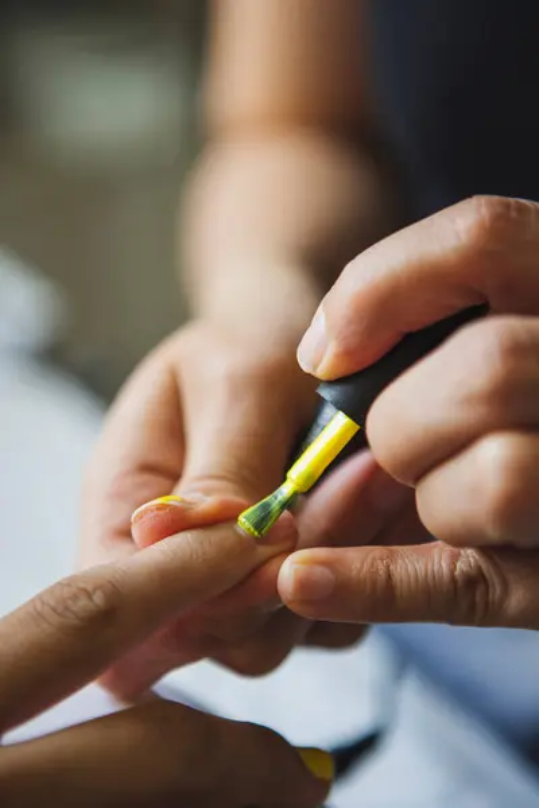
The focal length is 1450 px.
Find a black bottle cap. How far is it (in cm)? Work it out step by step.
Location: (390, 366)
Endpoints: (317, 419), (485, 306)
Span in pixels = √((485 − 317)² + (419 − 306)²) = 202 px
Physical span ≈ 3.1 cm
Depth = focal length × physical span ÷ span in pixels = 1450 × 3.1 ÷ 202 = 22.3 cm
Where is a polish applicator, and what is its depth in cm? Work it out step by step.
Location: (348, 416)
Endpoints: (243, 529), (474, 306)
Span in pixels = √((474 − 243)² + (529 − 306)²) = 321 px
Physical span ≈ 5.1 cm
Depth = focal length × physical span ÷ span in pixels = 1450 × 5.1 ÷ 321 = 23.0 cm
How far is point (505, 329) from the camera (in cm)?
21.2
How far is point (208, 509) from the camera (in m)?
0.25
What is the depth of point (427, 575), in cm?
23.4
